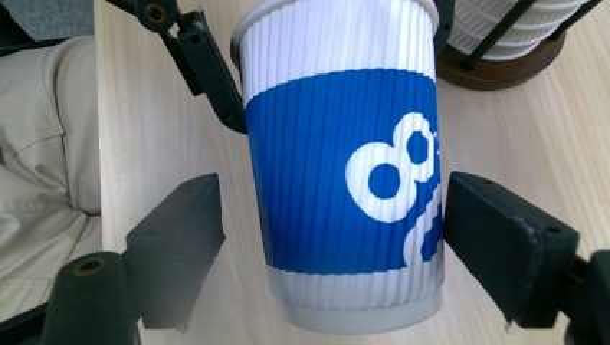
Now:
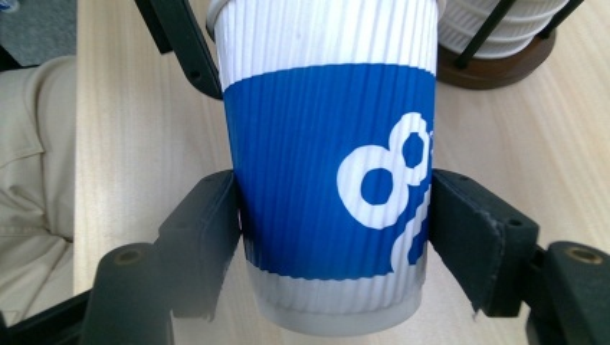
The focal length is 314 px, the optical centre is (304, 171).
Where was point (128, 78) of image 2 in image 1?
[145, 69]
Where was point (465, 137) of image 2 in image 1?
[466, 137]
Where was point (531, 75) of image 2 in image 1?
[536, 76]
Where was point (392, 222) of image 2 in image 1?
moved
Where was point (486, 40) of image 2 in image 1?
[495, 45]
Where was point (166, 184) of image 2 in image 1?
[183, 174]
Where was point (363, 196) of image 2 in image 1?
moved
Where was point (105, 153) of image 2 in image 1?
[126, 142]
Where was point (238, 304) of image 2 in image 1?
[249, 284]
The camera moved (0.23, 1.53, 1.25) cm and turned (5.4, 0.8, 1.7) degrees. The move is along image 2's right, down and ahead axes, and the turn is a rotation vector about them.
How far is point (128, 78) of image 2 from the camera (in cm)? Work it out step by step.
Match in image 1: (145, 69)
Lens distortion: small
Without the rotation = (145, 69) rotated by (-5.4, -0.8, -1.7) degrees = (141, 105)
Disparity in y = 105 - 78 = 27 px
Pixels from centre = 105 - 171 = -66 px
Depth = (focal length * move down - pixels from centre * move ahead) / disparity = (314 * 1.53 - (-66) * 1.25) / 27 = (480.42 - (-82.5)) / 27 = 562.92 / 27 = 20.8 cm
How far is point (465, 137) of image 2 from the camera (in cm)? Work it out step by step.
Match in image 1: (466, 137)
Lens distortion: small
Without the rotation = (466, 137) rotated by (-5.4, -0.8, -1.7) degrees = (459, 162)
Disparity in y = 162 - 137 = 25 px
Pixels from centre = 162 - 171 = -9 px
Depth = (focal length * move down - pixels from centre * move ahead) / disparity = (314 * 1.53 - (-9) * 1.25) / 25 = (480.42 - (-11.25)) / 25 = 491.67 / 25 = 19.7 cm
